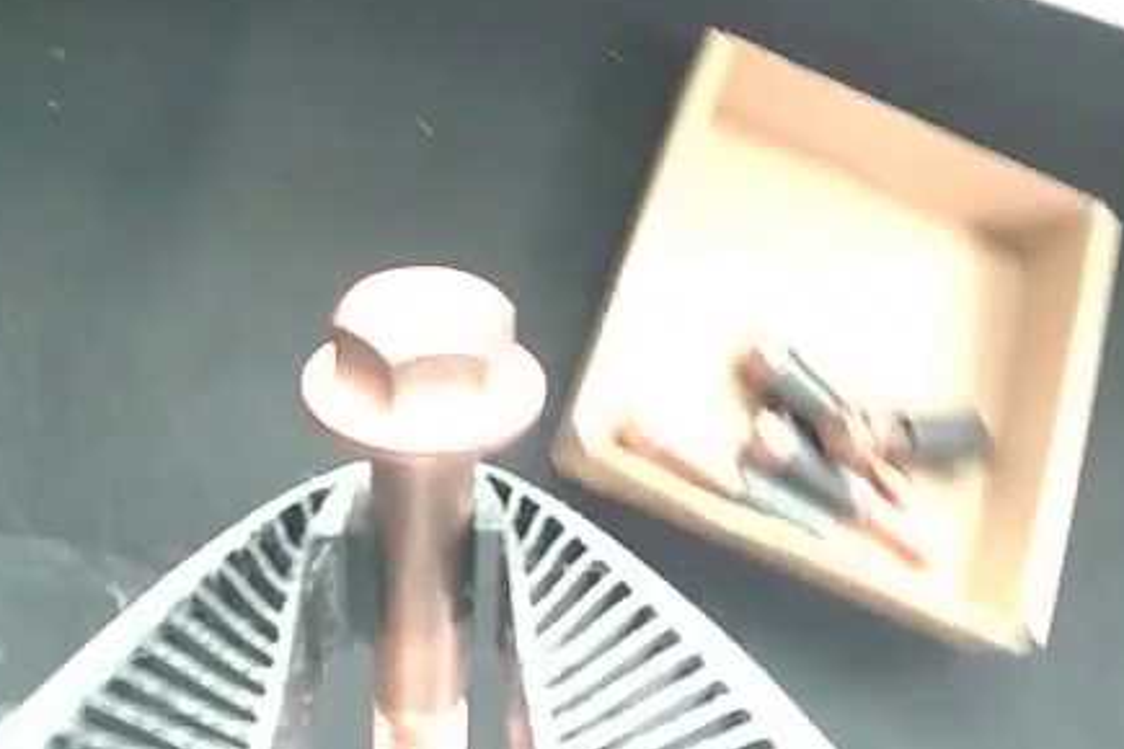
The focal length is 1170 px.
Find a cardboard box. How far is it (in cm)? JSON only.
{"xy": [939, 275], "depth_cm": 45.2}
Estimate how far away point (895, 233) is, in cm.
45.6
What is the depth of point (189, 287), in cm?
38.1
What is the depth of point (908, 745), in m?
0.382
